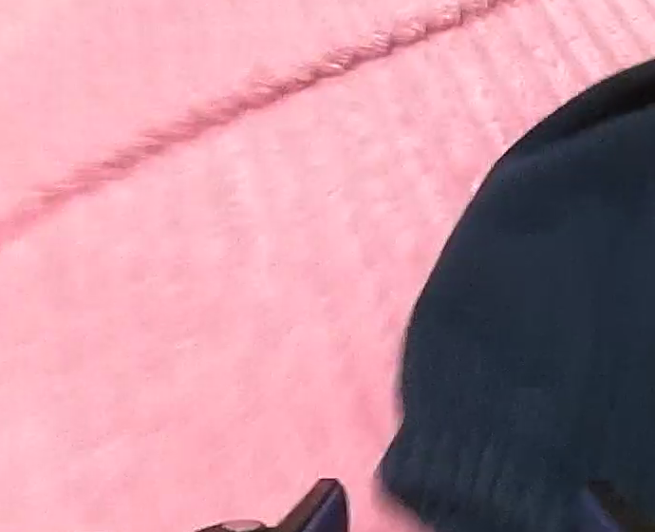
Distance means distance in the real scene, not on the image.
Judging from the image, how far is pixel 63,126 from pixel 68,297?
Best guess: 90 millimeters.
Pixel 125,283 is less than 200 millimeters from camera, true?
No
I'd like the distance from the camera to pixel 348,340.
About 231 millimeters from the camera.
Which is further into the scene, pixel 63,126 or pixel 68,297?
Pixel 63,126 is the farther one.
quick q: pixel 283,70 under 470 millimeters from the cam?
Yes
